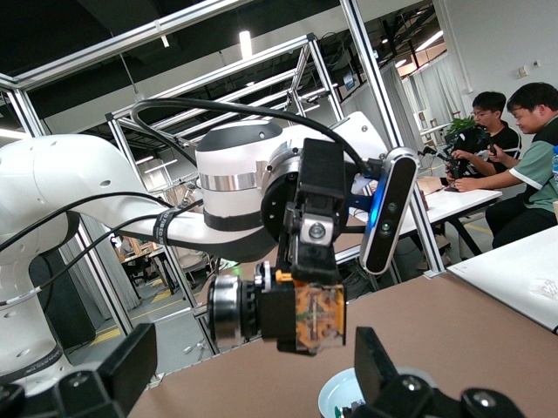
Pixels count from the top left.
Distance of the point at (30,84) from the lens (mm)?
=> Looks like 1217 millimeters.
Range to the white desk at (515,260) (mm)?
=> Its depth is about 1132 millimeters.
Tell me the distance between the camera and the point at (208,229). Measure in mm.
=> Estimated at 392 millimeters.
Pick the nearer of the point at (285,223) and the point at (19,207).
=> The point at (285,223), it seems.
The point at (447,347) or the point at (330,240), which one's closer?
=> The point at (330,240) is closer.
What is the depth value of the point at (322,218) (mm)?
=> The point at (322,218) sits about 222 millimeters away.
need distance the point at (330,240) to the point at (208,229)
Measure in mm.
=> Somewhere around 206 millimeters.
